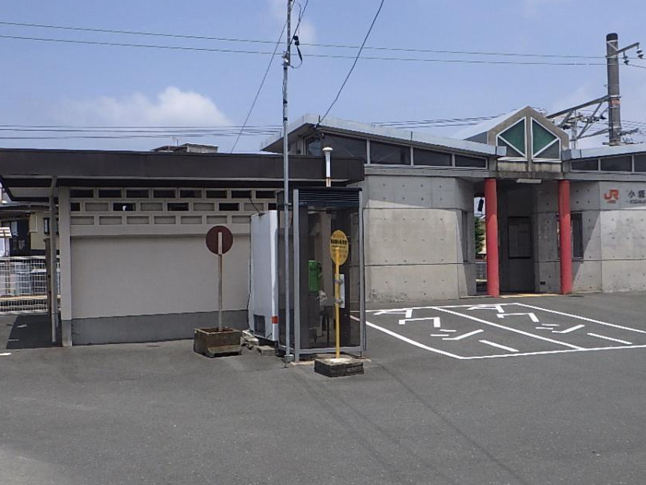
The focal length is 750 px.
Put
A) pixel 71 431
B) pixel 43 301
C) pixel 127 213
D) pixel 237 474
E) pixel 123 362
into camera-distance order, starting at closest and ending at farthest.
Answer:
1. pixel 237 474
2. pixel 71 431
3. pixel 123 362
4. pixel 127 213
5. pixel 43 301

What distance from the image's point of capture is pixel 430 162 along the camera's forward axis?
21448 mm

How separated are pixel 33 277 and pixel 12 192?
20.9 ft

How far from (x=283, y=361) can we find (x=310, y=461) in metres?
5.77

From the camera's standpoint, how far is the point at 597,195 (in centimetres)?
2337

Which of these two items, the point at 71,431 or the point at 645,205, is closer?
the point at 71,431

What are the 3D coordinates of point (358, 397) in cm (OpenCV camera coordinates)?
(44, 195, 942)

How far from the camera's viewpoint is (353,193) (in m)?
12.4

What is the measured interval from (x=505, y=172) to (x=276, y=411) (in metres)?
15.3

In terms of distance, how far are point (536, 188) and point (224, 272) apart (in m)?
12.9

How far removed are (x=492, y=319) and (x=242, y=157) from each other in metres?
6.85

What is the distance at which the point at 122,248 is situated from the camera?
596 inches

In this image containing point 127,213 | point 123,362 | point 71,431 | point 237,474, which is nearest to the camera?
point 237,474

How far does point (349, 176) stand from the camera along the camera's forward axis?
1576cm

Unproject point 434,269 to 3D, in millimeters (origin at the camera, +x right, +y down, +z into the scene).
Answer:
(3144, 759, 21133)

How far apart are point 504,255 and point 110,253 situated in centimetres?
1509

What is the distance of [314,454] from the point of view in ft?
22.3

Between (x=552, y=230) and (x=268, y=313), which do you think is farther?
(x=552, y=230)

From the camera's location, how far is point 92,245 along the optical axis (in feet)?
49.1

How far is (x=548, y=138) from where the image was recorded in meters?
23.0

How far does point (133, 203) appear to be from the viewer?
15.2 meters

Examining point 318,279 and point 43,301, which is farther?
point 43,301

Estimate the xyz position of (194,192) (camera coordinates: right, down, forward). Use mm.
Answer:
(-2627, -1022, 15587)
